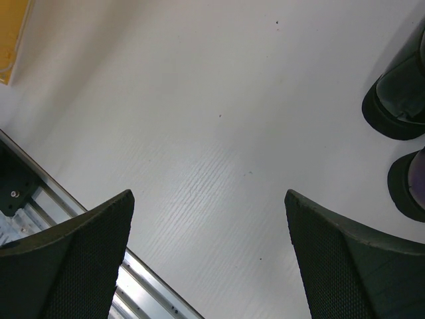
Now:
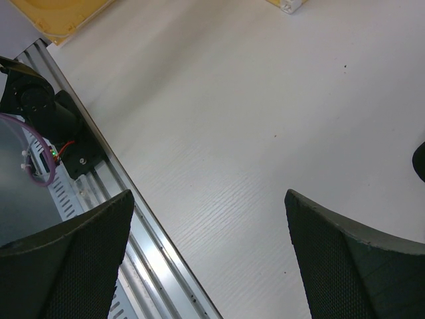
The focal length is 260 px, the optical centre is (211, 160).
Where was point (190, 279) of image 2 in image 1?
[166, 291]
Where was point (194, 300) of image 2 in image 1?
[176, 311]
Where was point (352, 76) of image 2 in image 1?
[287, 32]
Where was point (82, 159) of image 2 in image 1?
[13, 192]
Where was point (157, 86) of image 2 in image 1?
[79, 87]
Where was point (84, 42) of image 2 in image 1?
out of view
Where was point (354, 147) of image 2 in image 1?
[303, 109]
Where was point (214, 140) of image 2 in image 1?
[157, 135]
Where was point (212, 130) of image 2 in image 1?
[151, 124]
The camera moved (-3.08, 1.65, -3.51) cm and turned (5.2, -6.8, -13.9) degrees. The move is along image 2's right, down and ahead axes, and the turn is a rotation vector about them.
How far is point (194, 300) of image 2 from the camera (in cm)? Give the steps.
In image 1: (176, 311)
Lens distortion: small
Corrected for the turn = (176, 311) rotated by (-5.2, 6.8, 13.9) degrees = (166, 331)
Shift in y = 331 − 300 = 31 px
Pixels from centre = 331 − 160 = 171 px
Depth = (focal length × move down − pixels from centre × move ahead) ÷ shift = (260 × 1.65 − 171 × (-3.51)) ÷ 31 = (429 − (-600.21)) ÷ 31 = 1029.21 ÷ 31 = 33.2 cm
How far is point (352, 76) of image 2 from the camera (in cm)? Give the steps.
In image 1: (287, 32)
Lens distortion: small
Corrected for the turn = (287, 32) rotated by (-5.2, 6.8, 13.9) degrees = (345, 80)
Shift in x = 345 − 352 = -7 px, too small to triangulate
Depth ≈ 36.9 cm
